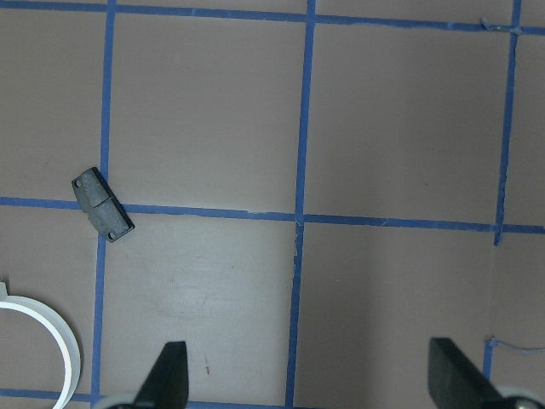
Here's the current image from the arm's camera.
**distance from camera to pixel [52, 95]?
1: 325 mm 2: 478 mm 3: 222 mm 4: 151 mm**
2

**how far between pixel [484, 105] and pixel [89, 144]
1: 910 mm 2: 481 mm**
2

**What's the z-distance of pixel [484, 105] from the camera?
1: 857 mm 2: 2778 mm 3: 476 mm 4: 1543 mm**
3

**Estimate the camera's range to pixel [43, 350].
1: 489 mm 2: 1724 mm 3: 918 mm**
1

**How far does the camera sit from pixel [412, 274]?
1: 850 mm 2: 484 mm**
2

**Need depth of pixel [103, 348] from the camera.
1: 174 mm 2: 488 mm 3: 292 mm 4: 818 mm**
2

